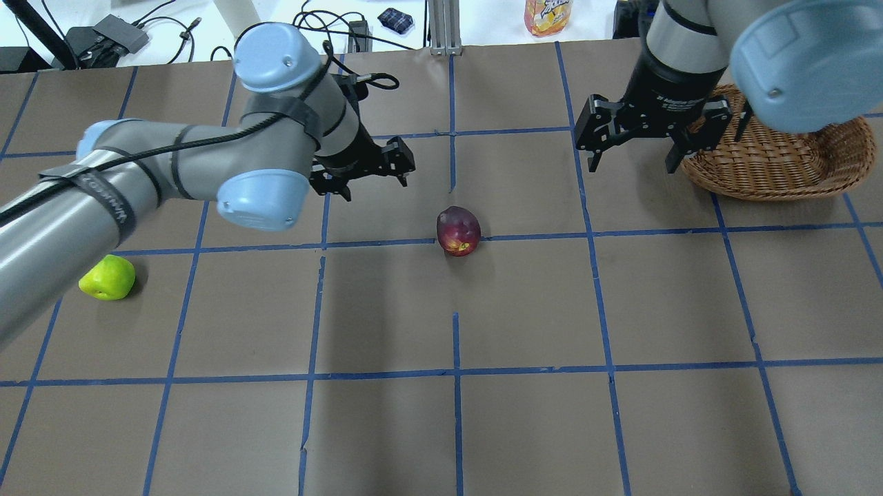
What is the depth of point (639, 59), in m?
0.44
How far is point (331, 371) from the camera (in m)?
0.80
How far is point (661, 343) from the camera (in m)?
0.79
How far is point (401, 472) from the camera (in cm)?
72.9
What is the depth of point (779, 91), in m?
0.27
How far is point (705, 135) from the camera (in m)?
0.53
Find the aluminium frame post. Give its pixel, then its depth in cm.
(445, 37), 102.5 cm
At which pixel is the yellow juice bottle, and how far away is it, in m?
(542, 18), 1.141 m
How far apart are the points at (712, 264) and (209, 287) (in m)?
0.89
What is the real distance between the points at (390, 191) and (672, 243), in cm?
52.9
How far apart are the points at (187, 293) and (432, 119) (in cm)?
57.3
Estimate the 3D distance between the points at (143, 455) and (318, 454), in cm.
27.8
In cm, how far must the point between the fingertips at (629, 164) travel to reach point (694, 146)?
7.2
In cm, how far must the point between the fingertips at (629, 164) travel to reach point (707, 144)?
8.6
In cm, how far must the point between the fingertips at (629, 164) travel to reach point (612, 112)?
10.3
